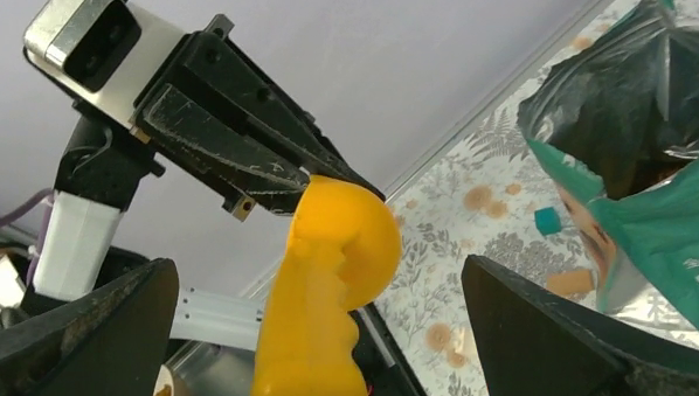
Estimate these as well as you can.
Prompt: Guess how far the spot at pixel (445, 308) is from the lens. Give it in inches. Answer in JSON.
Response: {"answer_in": 28.1}

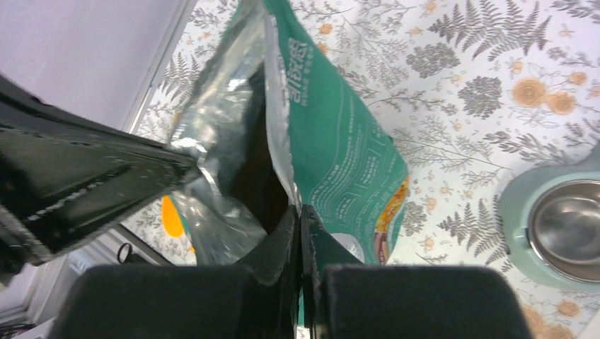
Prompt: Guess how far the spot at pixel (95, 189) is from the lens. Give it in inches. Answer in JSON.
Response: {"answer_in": 6.0}

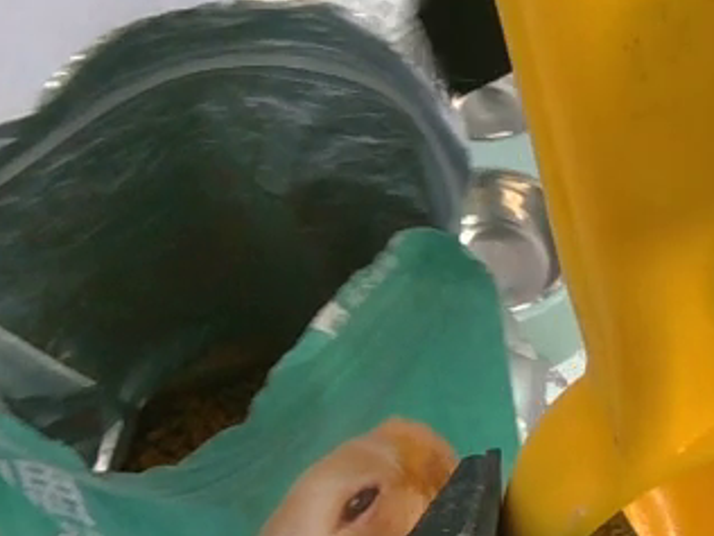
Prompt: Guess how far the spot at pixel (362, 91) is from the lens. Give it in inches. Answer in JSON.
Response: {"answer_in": 10.7}

